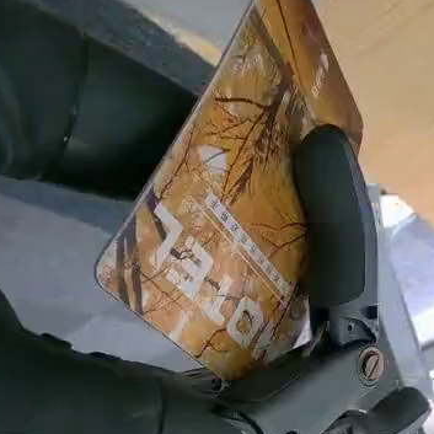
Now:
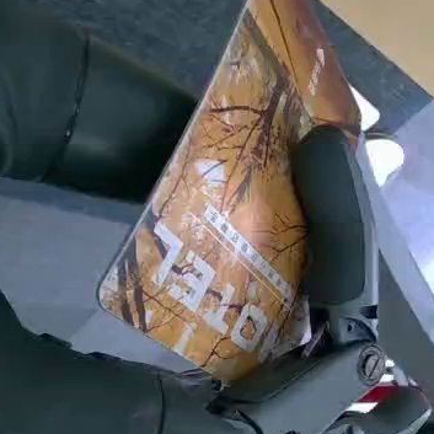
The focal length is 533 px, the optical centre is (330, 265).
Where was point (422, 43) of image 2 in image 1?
out of view
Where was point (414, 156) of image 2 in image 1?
[423, 214]
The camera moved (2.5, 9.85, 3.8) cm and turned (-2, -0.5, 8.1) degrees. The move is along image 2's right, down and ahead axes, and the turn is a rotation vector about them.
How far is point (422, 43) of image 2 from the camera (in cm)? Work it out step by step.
Same point in image 1: out of view, so can't triangulate
Depth ~ 43.2 cm
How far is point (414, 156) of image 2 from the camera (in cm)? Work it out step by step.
Same point in image 1: (423, 214)
Lens distortion: small
With the camera's turn undone = (423, 214) rotated by (2, 0.5, -8.1) degrees = (419, 182)
Parallax in y = 182 - 156 = 26 px
Pixels from centre = 182 - 265 = -83 px
Depth = (focal length * move down - pixels from centre * move ahead) / parallax = (533 * 9.85 - (-83) * 3.8) / 26 = (5250.05 - (-315.4)) / 26 = 5565.45 / 26 = 214.1 cm
